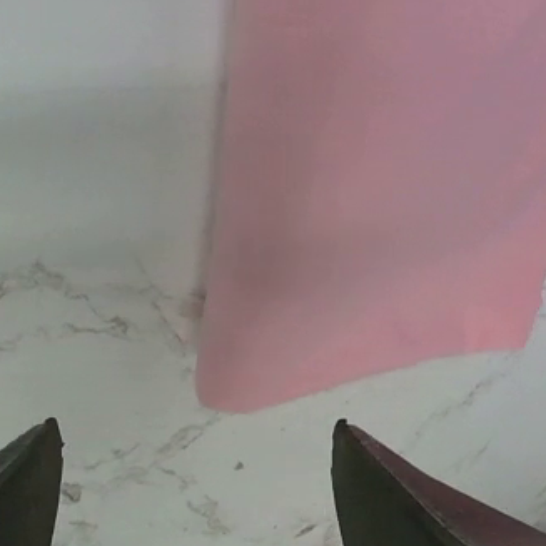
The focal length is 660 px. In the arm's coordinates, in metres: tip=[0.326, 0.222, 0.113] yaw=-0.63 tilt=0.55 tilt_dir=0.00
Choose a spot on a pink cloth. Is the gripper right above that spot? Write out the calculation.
Pink cloth: at (418, 89)
Going straight down, the gripper lands at: (67, 274)
Gap right in the picture ≈ 0.129 m
Gap up in the picture ≈ 0.053 m
Picture right, in the arm's axes = (cos(yaw), sin(yaw)) = (cos(-0.63), sin(-0.63)) = (0.808, -0.589)
Picture up, in the arm's axes = (-sin(yaw), cos(yaw)) = (0.589, 0.808)
Move = gap right · picture right + gap up · picture up = 0.129 · (0.808, -0.589) + 0.053 · (0.589, 0.808) = (0.135, -0.033) m
New position = tip + move = (0.326, 0.222) + (0.135, -0.033) = (0.461, 0.189) m
Distance to move = √(0.135² + (-0.033)²) = 0.139 m
Lined up (within 0.02 m)? 0.139 ≥ 0.02, so no
